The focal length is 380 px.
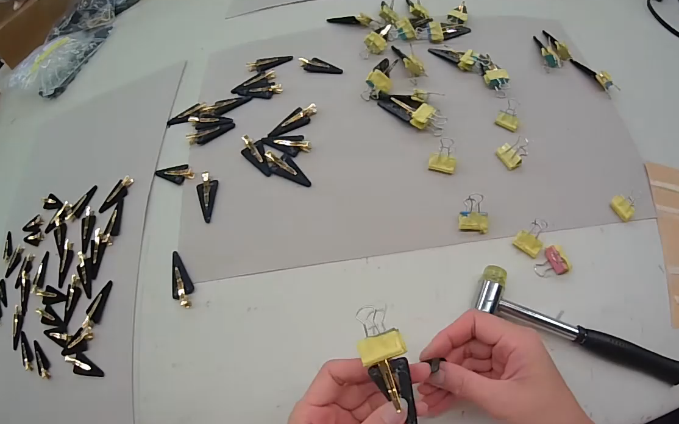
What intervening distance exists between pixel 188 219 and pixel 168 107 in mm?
201

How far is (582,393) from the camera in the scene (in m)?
0.252

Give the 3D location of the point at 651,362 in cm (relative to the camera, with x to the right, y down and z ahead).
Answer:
(29.0, 12.9, 23.9)

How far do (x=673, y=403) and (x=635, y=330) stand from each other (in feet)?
0.306

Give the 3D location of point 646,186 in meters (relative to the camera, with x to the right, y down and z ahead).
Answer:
(0.356, -0.047, 0.333)

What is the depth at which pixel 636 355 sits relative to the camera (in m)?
0.246

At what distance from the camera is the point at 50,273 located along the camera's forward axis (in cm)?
38.8

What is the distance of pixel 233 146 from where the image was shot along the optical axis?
42.3 centimetres

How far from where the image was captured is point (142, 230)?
39.3 cm

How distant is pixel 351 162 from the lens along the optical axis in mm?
389

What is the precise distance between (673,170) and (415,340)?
40.2 cm

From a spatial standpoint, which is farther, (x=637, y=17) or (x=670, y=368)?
(x=637, y=17)

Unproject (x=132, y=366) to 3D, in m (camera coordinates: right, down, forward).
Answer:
(-0.218, 0.146, 0.320)

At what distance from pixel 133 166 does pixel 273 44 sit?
0.254m

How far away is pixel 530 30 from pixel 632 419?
1.735 ft

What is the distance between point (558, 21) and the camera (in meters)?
0.477

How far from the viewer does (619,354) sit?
0.822 ft

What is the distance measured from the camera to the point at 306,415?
217mm

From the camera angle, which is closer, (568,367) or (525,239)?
(568,367)

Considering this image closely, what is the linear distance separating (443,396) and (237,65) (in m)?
0.478
